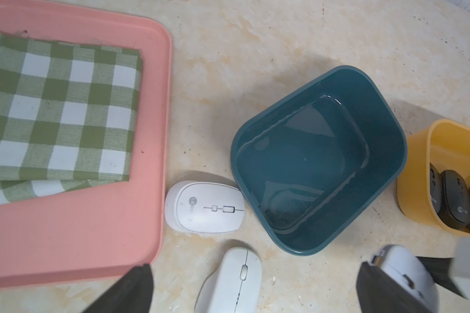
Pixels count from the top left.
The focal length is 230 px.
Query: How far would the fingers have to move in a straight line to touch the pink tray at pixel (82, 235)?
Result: 0.242 meters
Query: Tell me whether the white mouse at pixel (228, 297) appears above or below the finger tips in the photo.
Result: Below
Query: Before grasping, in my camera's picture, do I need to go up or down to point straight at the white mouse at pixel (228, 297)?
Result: Down
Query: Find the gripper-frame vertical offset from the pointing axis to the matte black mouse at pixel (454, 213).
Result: Down 0.169 meters
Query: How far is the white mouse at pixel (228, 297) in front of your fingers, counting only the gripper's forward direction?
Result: 0.090 meters
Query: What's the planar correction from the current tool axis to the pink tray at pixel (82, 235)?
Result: Left 0.181 meters; down 0.110 meters
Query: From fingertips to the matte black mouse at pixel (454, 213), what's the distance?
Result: 0.428 meters
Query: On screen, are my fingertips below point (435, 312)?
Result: No
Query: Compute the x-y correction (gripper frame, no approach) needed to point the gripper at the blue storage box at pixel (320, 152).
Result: Right 0.115 meters; down 0.083 meters
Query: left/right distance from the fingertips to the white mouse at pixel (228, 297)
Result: Left 0.020 meters
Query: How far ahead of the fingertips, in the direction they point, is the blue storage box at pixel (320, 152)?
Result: 0.244 meters
